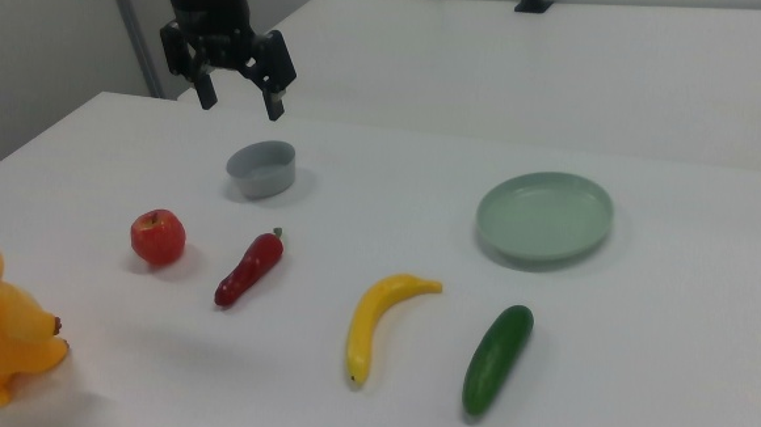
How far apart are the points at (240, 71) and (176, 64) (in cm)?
9.3
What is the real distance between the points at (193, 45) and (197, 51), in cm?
1.4
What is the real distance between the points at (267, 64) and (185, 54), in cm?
12.9
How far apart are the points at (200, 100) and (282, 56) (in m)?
0.135
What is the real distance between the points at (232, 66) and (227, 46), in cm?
2.2
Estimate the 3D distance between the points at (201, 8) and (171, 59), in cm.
11.9
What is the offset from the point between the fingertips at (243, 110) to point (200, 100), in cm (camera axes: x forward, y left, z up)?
0.3, 5.0, 1.2
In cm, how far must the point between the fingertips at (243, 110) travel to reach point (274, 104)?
5.7
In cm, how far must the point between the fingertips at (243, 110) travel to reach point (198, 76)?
6.2
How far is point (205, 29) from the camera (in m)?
0.808
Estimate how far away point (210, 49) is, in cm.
85.4
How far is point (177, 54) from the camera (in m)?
0.884
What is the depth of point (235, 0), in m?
0.811
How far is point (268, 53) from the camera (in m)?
0.824
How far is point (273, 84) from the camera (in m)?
0.849
